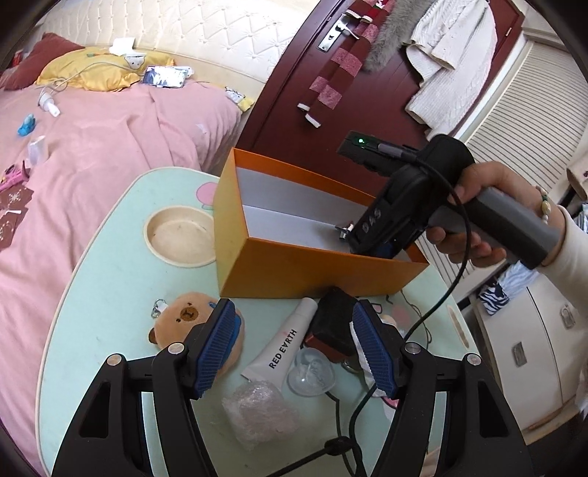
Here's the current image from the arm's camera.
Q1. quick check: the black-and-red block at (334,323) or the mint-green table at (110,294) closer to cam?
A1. The mint-green table

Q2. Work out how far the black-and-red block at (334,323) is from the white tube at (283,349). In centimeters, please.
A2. 4.7 cm

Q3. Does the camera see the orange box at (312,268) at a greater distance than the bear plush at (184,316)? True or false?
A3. True

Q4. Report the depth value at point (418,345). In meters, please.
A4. 0.070 m

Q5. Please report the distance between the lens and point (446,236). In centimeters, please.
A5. 16.4 cm

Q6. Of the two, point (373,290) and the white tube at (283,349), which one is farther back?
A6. Point (373,290)

